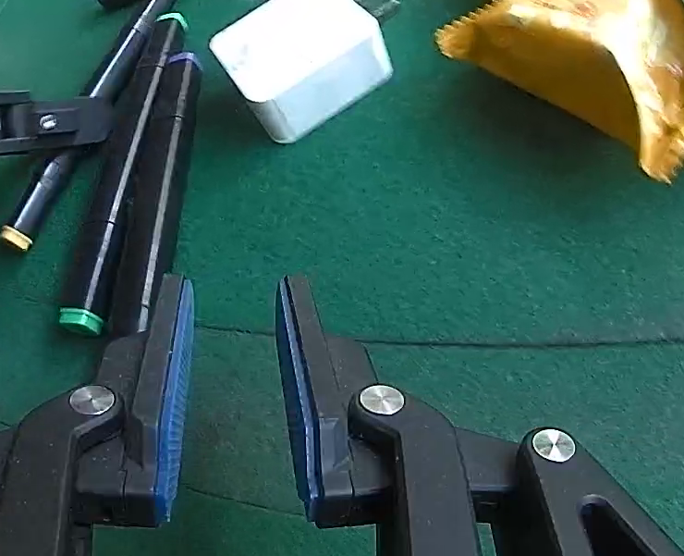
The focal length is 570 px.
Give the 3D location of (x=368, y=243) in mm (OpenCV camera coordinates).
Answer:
(8, -10, 166)

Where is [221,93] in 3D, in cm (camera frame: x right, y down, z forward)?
(-4.6, -7.1, 20.9)

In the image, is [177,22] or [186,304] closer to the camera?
[186,304]

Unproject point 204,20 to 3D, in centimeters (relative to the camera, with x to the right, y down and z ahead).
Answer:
(-6.0, -11.6, 23.3)

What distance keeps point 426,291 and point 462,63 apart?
82 mm

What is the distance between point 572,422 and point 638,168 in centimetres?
7.3

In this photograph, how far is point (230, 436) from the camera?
0.499 feet

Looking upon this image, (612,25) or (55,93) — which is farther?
(55,93)

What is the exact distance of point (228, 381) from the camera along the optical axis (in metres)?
0.16

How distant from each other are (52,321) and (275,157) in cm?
9.9

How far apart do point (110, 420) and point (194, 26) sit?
212mm

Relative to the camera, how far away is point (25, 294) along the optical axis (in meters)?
0.19

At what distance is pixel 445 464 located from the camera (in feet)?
0.24

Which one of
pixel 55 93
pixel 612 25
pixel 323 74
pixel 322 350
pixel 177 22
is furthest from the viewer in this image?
pixel 55 93

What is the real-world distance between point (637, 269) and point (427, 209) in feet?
0.21

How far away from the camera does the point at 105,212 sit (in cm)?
18.0

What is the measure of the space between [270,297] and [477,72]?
0.10 meters

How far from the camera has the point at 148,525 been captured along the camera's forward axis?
0.229 ft

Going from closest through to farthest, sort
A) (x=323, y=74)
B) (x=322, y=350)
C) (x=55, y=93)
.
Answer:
(x=322, y=350) → (x=323, y=74) → (x=55, y=93)

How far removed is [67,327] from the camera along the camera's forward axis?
0.17m

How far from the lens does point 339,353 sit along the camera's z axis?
0.314 ft

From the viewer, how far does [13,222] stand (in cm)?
19.4

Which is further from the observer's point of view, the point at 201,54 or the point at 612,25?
the point at 201,54
